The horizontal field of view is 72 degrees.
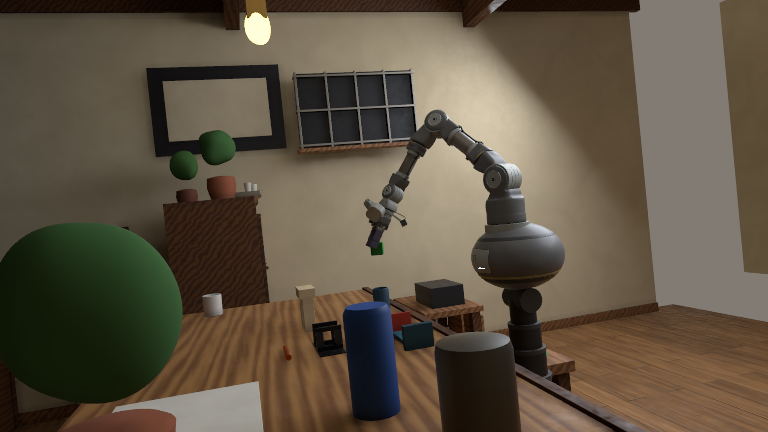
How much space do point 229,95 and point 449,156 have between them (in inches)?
70.07

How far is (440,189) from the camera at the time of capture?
432.8 cm

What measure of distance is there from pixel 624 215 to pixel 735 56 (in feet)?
9.723

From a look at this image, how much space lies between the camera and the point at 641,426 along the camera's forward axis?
8.532 ft

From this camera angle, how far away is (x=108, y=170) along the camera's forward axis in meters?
3.692

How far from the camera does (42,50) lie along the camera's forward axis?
359.5 cm

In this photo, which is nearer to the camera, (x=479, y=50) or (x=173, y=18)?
(x=173, y=18)

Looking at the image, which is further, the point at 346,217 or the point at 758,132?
the point at 758,132

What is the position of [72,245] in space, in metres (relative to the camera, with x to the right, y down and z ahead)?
(-0.371, 0.035, 0.631)

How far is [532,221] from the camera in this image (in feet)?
14.901

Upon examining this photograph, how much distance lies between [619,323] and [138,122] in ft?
13.669

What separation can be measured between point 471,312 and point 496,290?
0.983 metres

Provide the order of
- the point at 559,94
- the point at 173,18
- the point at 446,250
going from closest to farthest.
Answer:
the point at 173,18 → the point at 446,250 → the point at 559,94

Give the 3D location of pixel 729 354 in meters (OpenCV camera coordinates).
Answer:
(2.284, 0.916, 3.500)

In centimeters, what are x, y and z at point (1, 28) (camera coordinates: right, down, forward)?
(-255.4, -125.2, 353.4)

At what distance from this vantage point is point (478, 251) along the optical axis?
192.4 cm

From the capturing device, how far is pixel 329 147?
3.894 metres

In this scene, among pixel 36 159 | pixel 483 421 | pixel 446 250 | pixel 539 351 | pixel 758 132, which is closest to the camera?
pixel 483 421

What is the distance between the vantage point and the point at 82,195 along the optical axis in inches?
143.63

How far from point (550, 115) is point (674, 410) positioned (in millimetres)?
2644

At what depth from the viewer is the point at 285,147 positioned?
13.048ft

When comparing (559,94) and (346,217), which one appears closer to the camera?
(346,217)

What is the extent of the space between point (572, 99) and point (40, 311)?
468.4 centimetres
